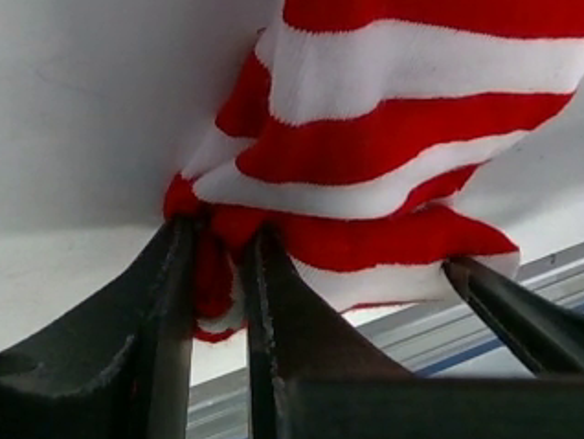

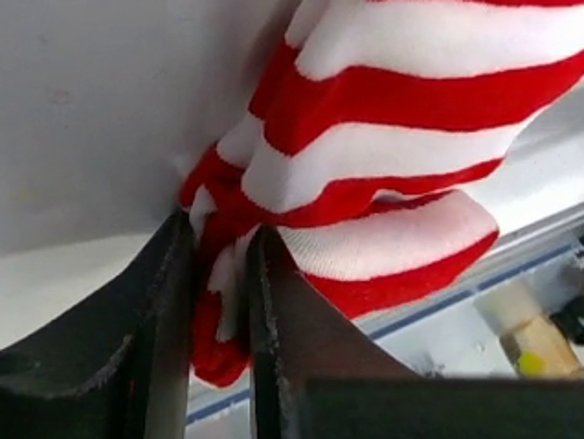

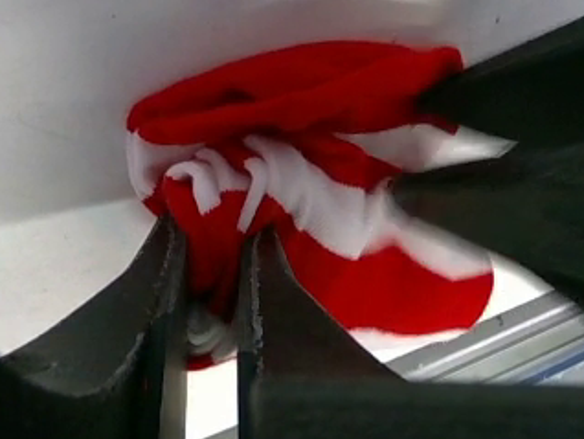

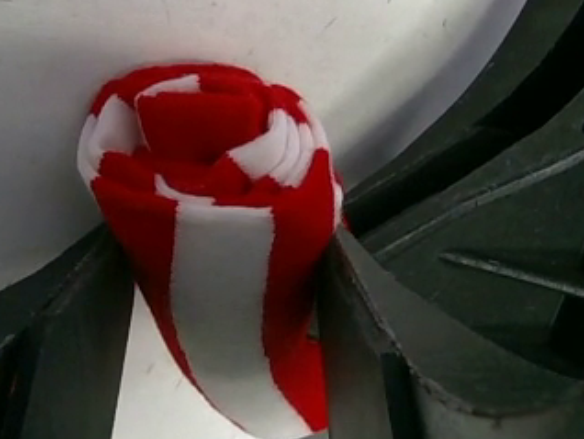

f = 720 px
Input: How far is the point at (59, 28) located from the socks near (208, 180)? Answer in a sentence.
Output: The vector from the point at (59, 28) to the socks near (208, 180) has a length of 3.6 cm.
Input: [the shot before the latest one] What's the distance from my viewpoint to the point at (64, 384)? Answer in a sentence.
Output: The point at (64, 384) appears at a camera distance of 6.4 cm.
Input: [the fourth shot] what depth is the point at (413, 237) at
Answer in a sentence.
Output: The distance from the camera to the point at (413, 237) comes out to 16.0 cm.
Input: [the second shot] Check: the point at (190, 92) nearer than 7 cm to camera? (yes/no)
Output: No.
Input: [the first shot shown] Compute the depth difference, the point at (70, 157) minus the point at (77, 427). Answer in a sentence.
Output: Subtracting the depth of the point at (77, 427) from that of the point at (70, 157) gives 7.0 cm.
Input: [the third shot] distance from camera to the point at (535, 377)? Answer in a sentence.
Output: From where the picture was taken, the point at (535, 377) is about 37.4 cm away.
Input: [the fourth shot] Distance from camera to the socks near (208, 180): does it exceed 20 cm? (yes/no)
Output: No.
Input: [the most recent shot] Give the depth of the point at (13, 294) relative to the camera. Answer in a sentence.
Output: The distance from the camera to the point at (13, 294) comes out to 9.8 cm.
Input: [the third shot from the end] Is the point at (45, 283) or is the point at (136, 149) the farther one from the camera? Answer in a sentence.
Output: Comparing the point at (45, 283) with the point at (136, 149), the object at greater depth is the point at (45, 283).
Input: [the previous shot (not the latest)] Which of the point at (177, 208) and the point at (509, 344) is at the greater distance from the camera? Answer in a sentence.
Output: Of the two, the point at (177, 208) and the point at (509, 344), the farther is the point at (509, 344).
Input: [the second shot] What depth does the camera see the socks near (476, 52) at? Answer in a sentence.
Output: From where the picture was taken, the socks near (476, 52) are about 11.8 cm away.
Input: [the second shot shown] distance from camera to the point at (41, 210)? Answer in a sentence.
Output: Looking through the camera, the point at (41, 210) is about 11.9 cm away.
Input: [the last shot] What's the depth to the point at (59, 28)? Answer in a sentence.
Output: From where the picture was taken, the point at (59, 28) is about 11.6 cm away.
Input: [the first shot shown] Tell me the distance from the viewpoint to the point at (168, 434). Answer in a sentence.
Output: The camera sees the point at (168, 434) at a depth of 10.3 cm.
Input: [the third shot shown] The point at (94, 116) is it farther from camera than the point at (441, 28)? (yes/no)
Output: No.
